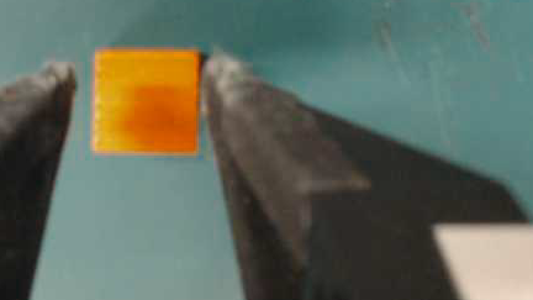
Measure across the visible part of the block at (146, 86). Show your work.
Actual span ≈ 2.5 cm
Endpoints: (145, 155), (147, 49)
Span in pixels = √((147 − 145)² + (155 − 49)²) = 106 px
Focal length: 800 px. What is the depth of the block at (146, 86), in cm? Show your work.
Depth = focal length × actual span ÷ span in pixels = 800 × 2.5 ÷ 106 = 18.9 cm
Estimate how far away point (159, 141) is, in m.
0.19
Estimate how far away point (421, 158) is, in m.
0.10
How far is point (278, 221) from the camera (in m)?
0.12
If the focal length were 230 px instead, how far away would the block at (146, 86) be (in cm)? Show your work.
Depth = focal length × actual span ÷ span in pixels = 230 × 2.5 ÷ 106 = 5.4 cm
